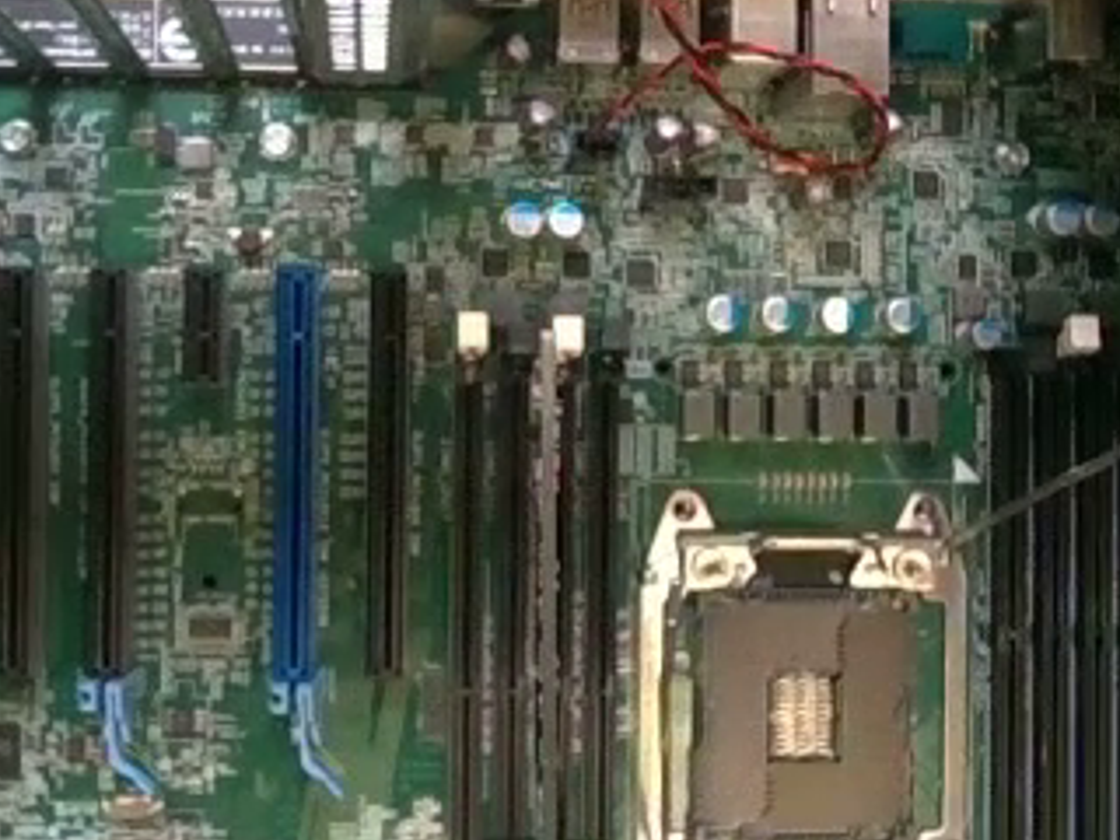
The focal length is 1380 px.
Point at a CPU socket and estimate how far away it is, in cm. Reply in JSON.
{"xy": [792, 715], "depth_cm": 31.5}
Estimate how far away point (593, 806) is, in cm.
31.1
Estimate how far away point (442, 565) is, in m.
0.313
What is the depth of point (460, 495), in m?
0.313
